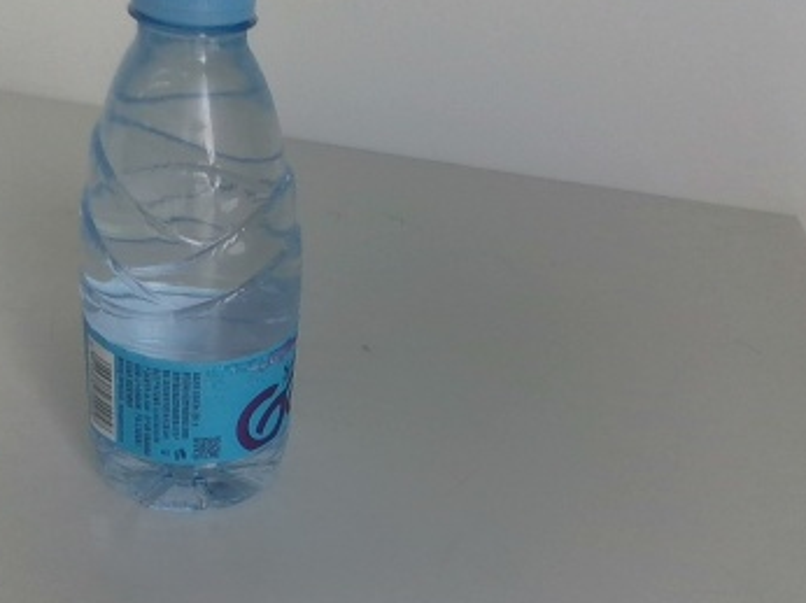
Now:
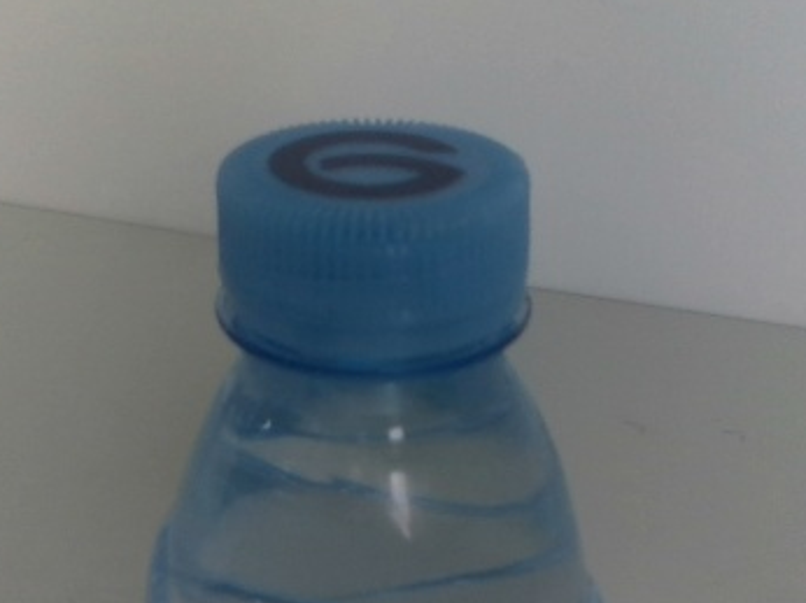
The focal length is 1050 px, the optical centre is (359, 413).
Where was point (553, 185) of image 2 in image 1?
[277, 60]
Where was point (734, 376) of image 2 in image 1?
[401, 196]
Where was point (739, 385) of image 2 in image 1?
[404, 201]
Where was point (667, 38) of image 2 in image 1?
out of view
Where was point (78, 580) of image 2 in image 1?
out of view
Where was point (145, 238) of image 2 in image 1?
out of view
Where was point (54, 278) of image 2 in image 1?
out of view
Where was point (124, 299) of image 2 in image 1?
out of view
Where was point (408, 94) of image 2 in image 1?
out of view
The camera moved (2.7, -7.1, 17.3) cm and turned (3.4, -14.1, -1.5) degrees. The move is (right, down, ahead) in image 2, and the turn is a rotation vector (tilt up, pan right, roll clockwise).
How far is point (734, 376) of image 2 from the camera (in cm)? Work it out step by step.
Match in image 1: (401, 196)
Lens distortion: small
Without the rotation = (401, 196) rotated by (-3.4, 14.1, 1.5) degrees = (671, 258)
Parallax in y = 258 - 376 = -118 px
Pixels from centre = 258 - 413 = -155 px
Depth = (focal length · move down - pixels from centre · move ahead) / parallax = (1050 · (-7.1) - (-155) · 17.3) / (-118) = (-7455 - (-2681.5)) / (-118) = -4773.5 / (-118) = 40.5 cm
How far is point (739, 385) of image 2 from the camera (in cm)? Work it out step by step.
Match in image 1: (404, 201)
Lens distortion: small
Without the rotation = (404, 201) rotated by (-3.4, 14.1, 1.5) degrees = (674, 263)
Parallax in y = 263 - 385 = -122 px
Pixels from centre = 263 - 413 = -150 px
Depth = (focal length · move down - pixels from centre · move ahead) / parallax = (1050 · (-7.1) - (-150) · 17.3) / (-122) = (-7455 - (-2595)) / (-122) = -4860 / (-122) = 39.8 cm
